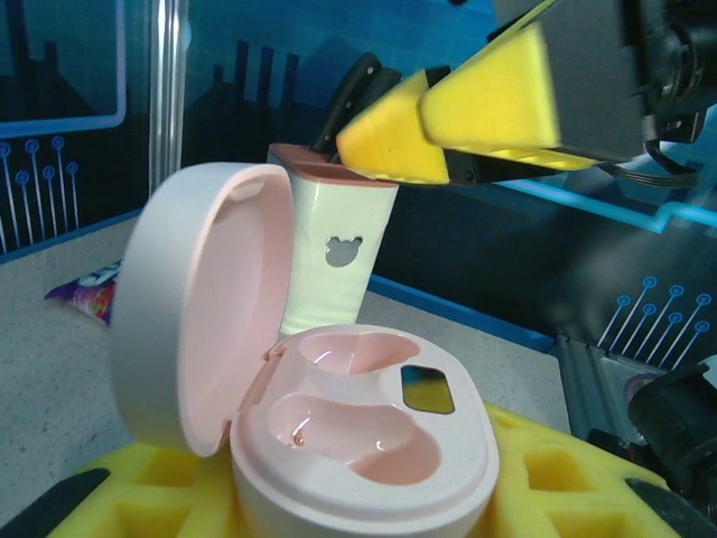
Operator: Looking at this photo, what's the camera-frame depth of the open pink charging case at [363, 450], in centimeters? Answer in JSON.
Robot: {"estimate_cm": 6.2}
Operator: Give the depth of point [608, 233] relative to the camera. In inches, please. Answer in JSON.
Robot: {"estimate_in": 24.2}
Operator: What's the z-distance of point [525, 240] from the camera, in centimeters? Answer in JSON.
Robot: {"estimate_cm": 65.2}
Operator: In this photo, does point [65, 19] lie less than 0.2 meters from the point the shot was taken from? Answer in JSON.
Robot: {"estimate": false}
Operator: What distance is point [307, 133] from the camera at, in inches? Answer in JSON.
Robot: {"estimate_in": 27.4}
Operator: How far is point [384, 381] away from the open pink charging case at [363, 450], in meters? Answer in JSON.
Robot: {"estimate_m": 0.014}
